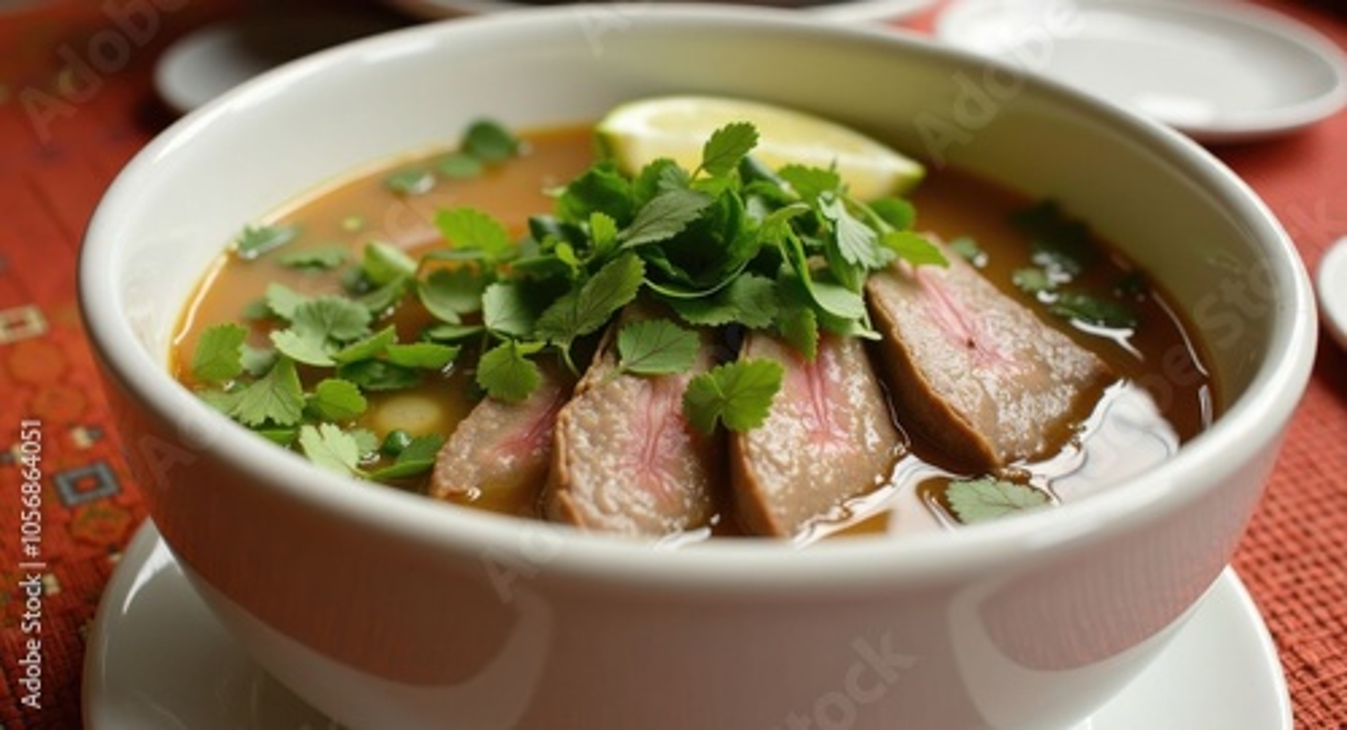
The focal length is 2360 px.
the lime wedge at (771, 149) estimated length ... 2.4 inches
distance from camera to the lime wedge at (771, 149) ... 17.0 inches
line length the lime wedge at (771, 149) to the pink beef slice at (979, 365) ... 3.4 inches
